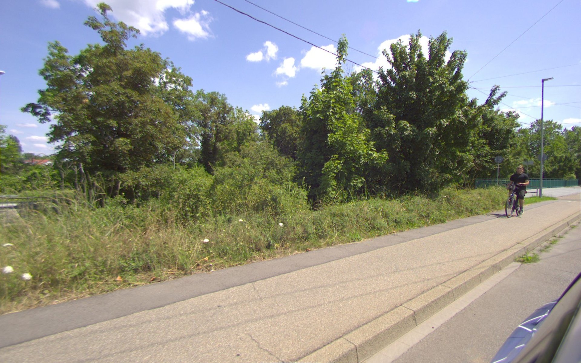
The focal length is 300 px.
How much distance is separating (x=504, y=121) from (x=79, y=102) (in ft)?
115

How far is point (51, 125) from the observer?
1303cm

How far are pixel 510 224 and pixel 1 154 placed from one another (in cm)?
2891

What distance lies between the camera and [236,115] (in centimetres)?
3797

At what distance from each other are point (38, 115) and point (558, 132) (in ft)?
298

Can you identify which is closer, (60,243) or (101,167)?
(60,243)

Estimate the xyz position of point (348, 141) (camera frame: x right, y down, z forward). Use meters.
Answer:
(1.61, -0.91, 7.83)

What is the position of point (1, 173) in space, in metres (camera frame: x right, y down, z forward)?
(-23.50, -0.38, 24.73)

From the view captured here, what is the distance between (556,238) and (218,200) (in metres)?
8.44

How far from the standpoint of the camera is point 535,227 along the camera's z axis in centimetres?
846

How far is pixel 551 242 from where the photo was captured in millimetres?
7272

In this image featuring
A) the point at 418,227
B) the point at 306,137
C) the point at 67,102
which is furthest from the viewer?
the point at 67,102

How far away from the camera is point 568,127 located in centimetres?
7793

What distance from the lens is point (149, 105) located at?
45.8ft

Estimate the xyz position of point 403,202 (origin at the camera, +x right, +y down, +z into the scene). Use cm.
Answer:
(330, 68, 849)

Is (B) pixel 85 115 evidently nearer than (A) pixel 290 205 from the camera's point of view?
No

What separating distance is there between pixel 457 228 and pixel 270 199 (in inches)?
205

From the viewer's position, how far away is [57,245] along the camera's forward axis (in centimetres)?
1093

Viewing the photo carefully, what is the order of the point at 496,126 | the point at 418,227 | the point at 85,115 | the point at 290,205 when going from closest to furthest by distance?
the point at 290,205 → the point at 418,227 → the point at 85,115 → the point at 496,126

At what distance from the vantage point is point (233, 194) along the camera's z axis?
610 centimetres

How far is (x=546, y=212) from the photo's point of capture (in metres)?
12.1

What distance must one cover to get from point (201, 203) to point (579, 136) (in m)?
101
